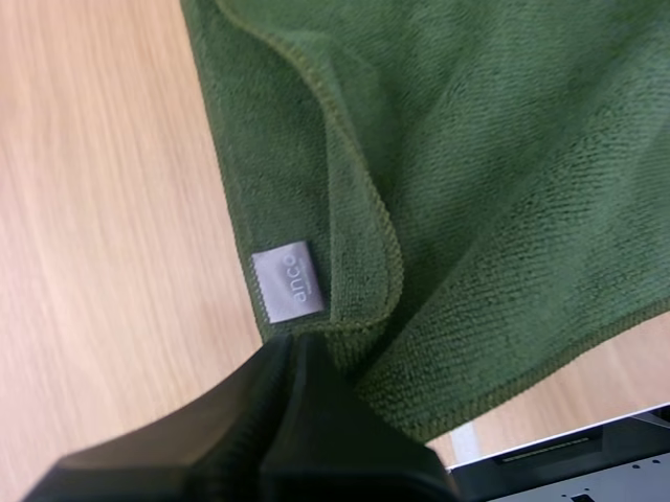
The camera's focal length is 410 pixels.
Quick one: is the grey label under 5 cm wide?
A) No B) Yes
B

Based on this photo, what's the distance between the towel at pixel (471, 158) and the grey label at pixel (288, 281)?
A) 4.7 cm B) 10.2 cm C) 2.1 cm
B

